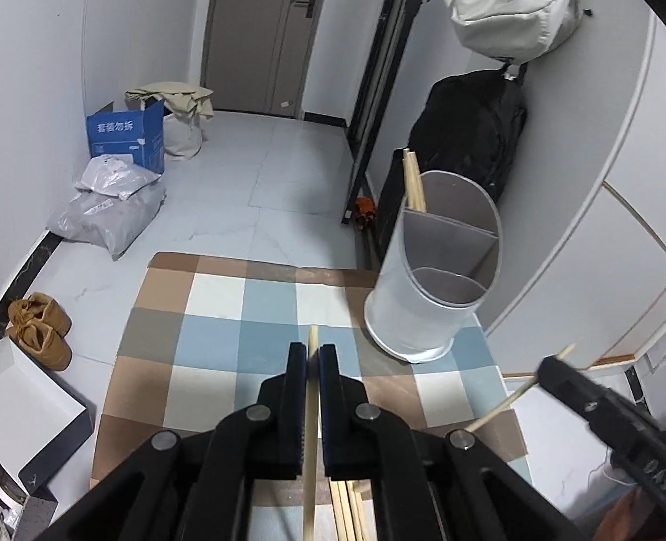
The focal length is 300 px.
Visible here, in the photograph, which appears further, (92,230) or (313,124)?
(313,124)

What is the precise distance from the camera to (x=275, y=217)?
3.768ft

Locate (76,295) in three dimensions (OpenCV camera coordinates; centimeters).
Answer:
(-74.5, 6.5, 65.0)

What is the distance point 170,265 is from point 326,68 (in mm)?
2219

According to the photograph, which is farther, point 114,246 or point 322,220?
point 322,220

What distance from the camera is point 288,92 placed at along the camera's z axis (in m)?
2.042

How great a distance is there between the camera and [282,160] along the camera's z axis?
1.560 meters

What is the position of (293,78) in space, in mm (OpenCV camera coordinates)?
(-273, -1467, 1968)

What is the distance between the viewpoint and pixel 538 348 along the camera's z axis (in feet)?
1.990

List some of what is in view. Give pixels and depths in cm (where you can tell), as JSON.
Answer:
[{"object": "checked cloth", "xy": [232, 319], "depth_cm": 30.1}, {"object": "blue carton", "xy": [127, 137], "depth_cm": 87.9}, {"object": "white cabinet", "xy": [603, 196]}, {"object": "single wooden chopstick", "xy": [309, 456]}, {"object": "grey divided utensil holder", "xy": [434, 289], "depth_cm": 26.1}, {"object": "white box", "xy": [16, 407]}]

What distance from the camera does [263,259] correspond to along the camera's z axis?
3.172ft

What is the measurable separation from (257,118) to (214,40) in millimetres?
753

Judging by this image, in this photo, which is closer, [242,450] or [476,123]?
[242,450]

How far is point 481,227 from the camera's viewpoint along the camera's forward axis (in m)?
0.284

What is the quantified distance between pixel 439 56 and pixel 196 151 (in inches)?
48.73

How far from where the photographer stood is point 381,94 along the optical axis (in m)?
0.846

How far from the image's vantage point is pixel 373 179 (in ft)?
4.409

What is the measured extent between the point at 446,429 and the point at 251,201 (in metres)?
1.132
